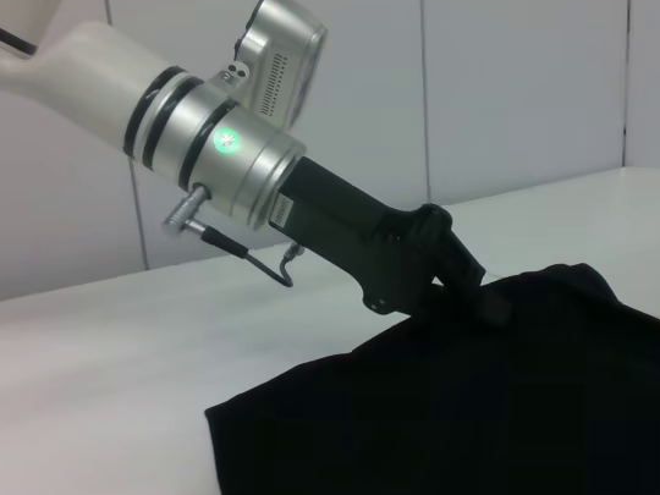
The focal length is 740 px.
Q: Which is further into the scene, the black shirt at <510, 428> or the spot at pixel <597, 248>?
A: the spot at pixel <597, 248>
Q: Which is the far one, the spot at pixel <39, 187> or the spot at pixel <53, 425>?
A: the spot at pixel <39, 187>
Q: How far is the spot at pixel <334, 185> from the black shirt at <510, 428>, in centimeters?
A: about 16.7 cm
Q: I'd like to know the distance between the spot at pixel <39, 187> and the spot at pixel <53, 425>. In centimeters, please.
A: about 39.6 cm
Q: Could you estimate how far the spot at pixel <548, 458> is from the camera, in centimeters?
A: about 35.4 cm
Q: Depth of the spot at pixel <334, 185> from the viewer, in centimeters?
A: about 43.3 cm
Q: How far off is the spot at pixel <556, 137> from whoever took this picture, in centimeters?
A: about 112.0 cm
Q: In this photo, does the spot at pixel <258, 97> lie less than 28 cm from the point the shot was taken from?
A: no
